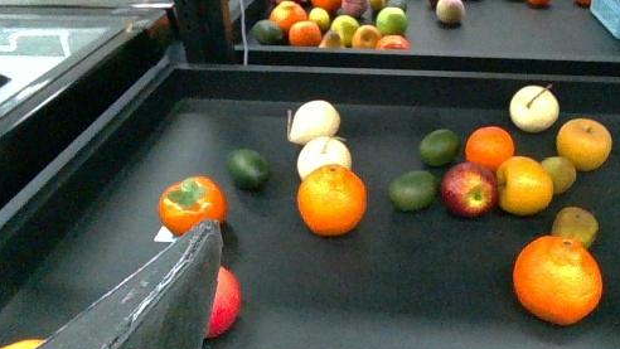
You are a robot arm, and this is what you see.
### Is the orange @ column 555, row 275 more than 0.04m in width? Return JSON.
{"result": true}

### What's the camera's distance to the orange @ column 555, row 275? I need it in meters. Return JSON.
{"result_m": 0.548}

